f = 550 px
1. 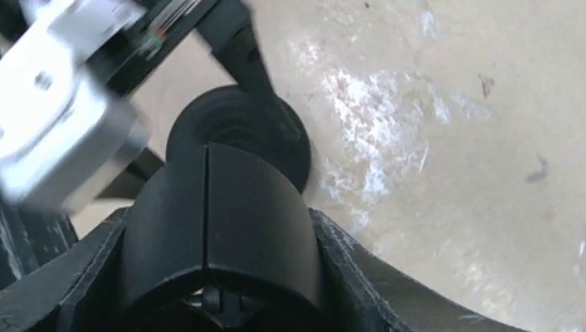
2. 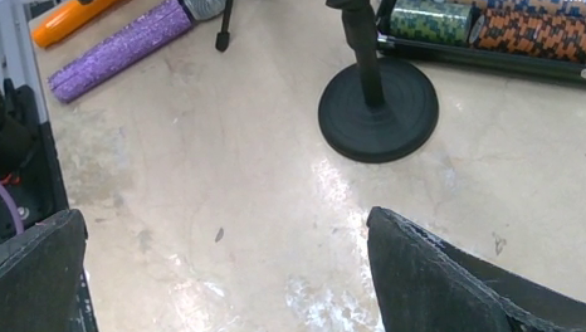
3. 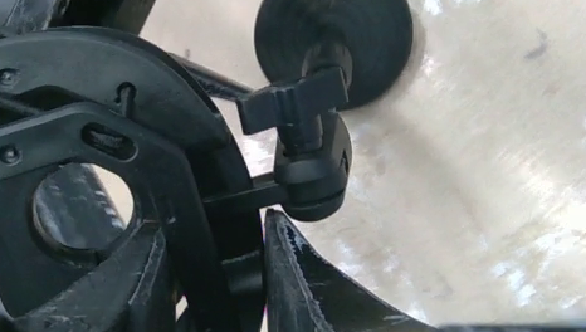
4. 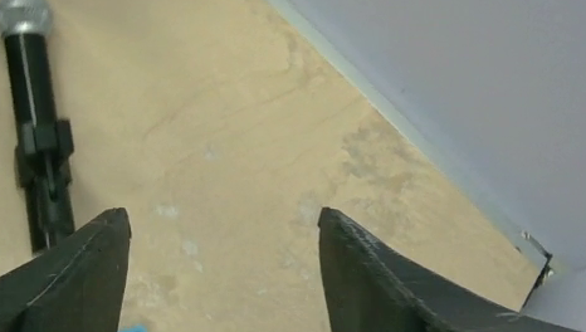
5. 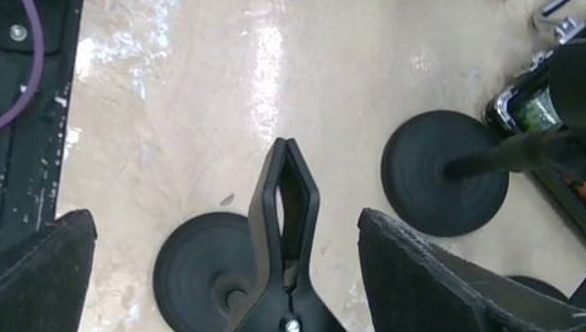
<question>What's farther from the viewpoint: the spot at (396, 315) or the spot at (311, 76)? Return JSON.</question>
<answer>{"value": "spot at (311, 76)"}</answer>
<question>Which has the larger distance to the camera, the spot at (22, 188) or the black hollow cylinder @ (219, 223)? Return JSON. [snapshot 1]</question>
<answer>{"value": "spot at (22, 188)"}</answer>
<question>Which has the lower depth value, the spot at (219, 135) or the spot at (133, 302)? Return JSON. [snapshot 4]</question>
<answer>{"value": "spot at (133, 302)"}</answer>
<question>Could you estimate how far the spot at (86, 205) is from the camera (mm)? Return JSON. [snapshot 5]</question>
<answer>{"value_mm": 437}</answer>
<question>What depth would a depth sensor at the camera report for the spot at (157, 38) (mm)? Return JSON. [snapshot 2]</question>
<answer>{"value_mm": 611}</answer>
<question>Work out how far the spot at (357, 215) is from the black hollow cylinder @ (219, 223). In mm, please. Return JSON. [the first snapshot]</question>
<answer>{"value_mm": 326}</answer>
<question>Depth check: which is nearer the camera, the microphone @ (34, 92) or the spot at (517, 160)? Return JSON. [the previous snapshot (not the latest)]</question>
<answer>{"value": "microphone @ (34, 92)"}</answer>
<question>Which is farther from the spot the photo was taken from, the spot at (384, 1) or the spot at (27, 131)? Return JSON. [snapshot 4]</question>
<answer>{"value": "spot at (384, 1)"}</answer>
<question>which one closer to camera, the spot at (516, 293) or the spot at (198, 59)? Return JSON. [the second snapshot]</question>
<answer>{"value": "spot at (516, 293)"}</answer>
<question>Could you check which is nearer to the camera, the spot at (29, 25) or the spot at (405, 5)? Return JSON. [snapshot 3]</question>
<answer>{"value": "spot at (29, 25)"}</answer>
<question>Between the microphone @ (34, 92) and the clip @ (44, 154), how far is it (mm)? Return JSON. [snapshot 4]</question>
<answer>{"value_mm": 62}</answer>
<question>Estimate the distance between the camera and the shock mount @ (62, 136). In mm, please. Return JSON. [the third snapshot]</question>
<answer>{"value_mm": 105}</answer>
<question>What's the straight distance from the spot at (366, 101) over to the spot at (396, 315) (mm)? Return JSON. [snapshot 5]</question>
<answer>{"value_mm": 382}</answer>
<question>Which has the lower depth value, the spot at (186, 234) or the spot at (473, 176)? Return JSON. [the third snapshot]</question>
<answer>{"value": "spot at (186, 234)"}</answer>
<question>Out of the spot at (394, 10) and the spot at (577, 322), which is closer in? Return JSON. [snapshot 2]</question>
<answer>{"value": "spot at (577, 322)"}</answer>
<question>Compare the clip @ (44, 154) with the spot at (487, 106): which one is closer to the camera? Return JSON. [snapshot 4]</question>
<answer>{"value": "clip @ (44, 154)"}</answer>
